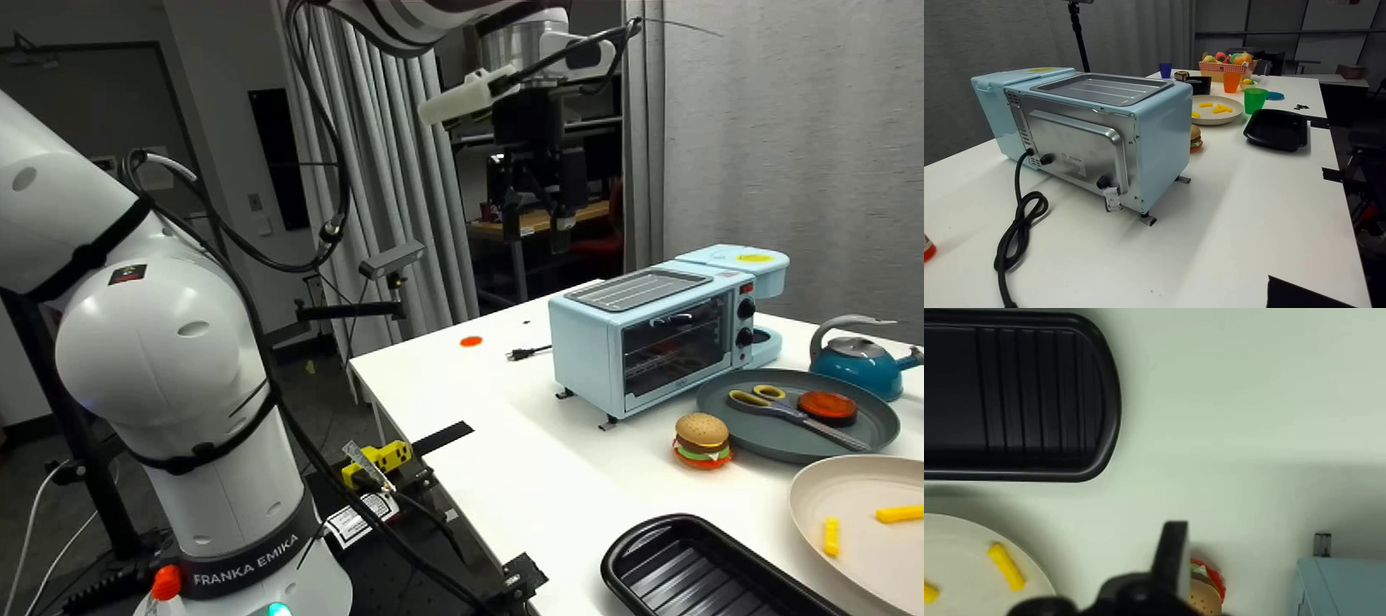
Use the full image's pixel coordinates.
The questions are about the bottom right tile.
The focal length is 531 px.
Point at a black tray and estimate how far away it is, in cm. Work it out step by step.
Position in the image: (928, 390)
Edge pixels: (970, 479), (973, 311)
Span in the image = sqrt((973 - 970)^2 + (479 - 311)^2) = 168 px
Real span ≈ 15.2 cm
Depth = focal length * real span / span in the image = 531 * 15.2 / 168 = 48.0 cm
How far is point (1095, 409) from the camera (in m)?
0.502
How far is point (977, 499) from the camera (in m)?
0.531
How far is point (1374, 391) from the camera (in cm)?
51.4
